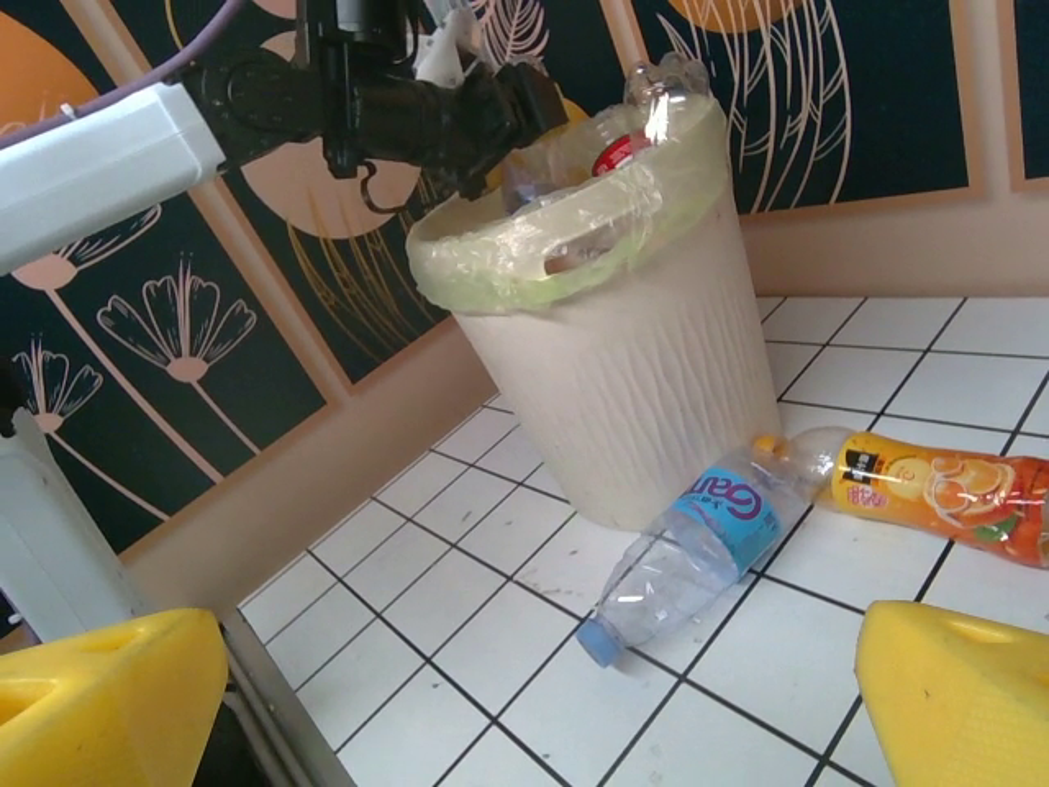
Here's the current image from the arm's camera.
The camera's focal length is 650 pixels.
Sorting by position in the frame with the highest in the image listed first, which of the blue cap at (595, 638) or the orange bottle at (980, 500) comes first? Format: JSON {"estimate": "the orange bottle"}
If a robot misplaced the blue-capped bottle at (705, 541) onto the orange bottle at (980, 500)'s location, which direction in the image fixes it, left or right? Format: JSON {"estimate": "left"}
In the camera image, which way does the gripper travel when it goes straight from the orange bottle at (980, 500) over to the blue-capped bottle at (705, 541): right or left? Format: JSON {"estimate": "left"}
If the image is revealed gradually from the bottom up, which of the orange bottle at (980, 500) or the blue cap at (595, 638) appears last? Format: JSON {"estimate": "the orange bottle"}
